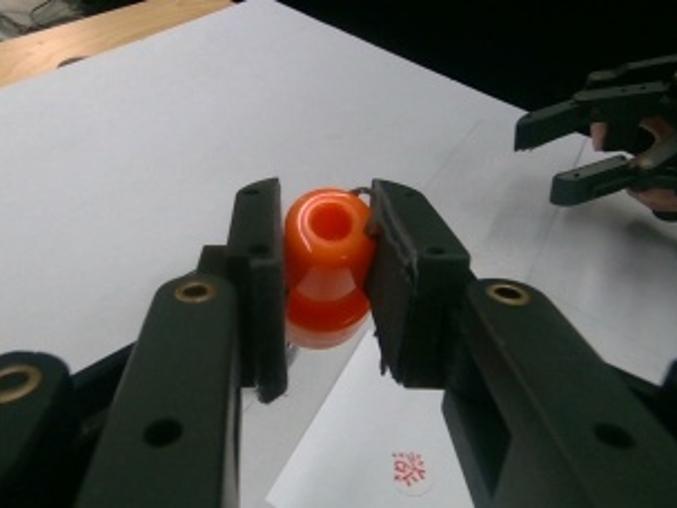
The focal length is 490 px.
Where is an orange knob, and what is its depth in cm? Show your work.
Position in the image: (328, 246)
Opposite edges: (330, 190), (330, 346)
Apparent size = 346 - 190 = 156 px
Physical size: about 3.5 cm
Distance = focal length * physical size / apparent size = 490 * 3.5 / 156 = 11.0 cm
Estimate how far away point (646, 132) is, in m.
0.352
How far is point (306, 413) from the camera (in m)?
0.226
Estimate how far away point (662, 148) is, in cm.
27.2
